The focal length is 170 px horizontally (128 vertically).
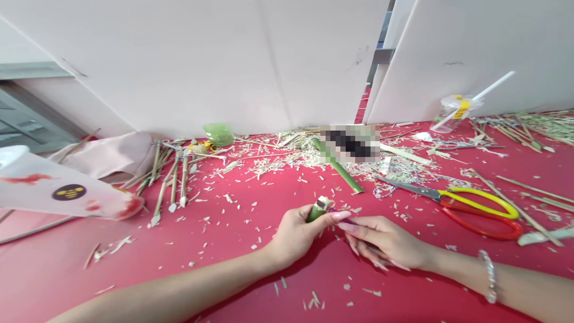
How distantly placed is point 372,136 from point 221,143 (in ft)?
1.520

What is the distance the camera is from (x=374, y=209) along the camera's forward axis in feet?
0.956

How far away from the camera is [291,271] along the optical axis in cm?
23.3

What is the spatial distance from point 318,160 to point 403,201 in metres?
0.212

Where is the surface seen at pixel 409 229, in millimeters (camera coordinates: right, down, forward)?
(199, 147, 255)

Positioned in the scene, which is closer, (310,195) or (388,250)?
(388,250)

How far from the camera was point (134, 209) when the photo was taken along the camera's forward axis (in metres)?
0.343

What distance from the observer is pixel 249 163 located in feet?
1.443

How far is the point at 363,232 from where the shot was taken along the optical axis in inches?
8.15

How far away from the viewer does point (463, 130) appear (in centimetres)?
46.7

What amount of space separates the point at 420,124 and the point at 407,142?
0.170 meters

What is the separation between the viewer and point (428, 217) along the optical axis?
265 mm

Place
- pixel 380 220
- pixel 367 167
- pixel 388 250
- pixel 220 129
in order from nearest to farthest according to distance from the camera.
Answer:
pixel 388 250 < pixel 380 220 < pixel 367 167 < pixel 220 129

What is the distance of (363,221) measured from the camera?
22.0 cm

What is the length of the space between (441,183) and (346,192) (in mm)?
203

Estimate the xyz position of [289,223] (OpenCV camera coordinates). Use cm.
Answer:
(0.4, 11.0, 22.8)

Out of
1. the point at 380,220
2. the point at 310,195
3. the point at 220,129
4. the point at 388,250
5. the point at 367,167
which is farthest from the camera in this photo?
the point at 220,129

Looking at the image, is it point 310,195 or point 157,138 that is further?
point 157,138

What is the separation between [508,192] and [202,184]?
63.0cm

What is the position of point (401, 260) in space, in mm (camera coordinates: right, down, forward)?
(133, 151, 184)

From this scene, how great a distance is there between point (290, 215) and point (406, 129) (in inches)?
20.87

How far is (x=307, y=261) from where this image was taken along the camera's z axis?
9.46 inches

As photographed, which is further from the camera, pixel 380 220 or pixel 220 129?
pixel 220 129
